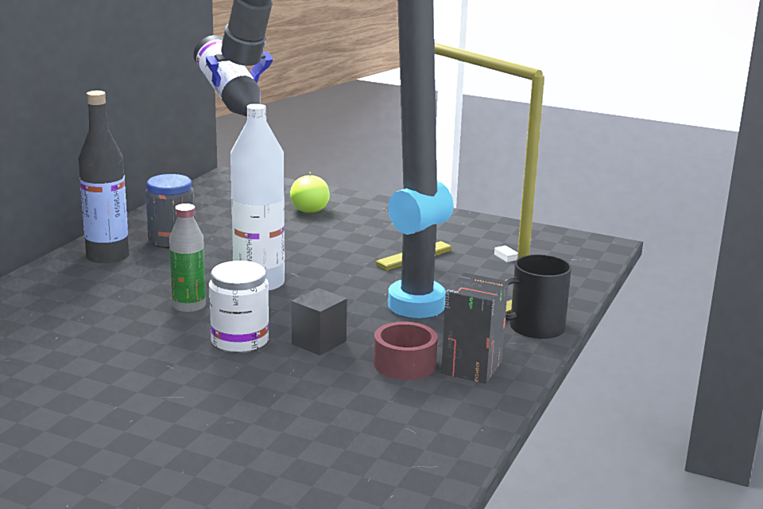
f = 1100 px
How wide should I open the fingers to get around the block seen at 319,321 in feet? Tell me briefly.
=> 0.3 ft or so.
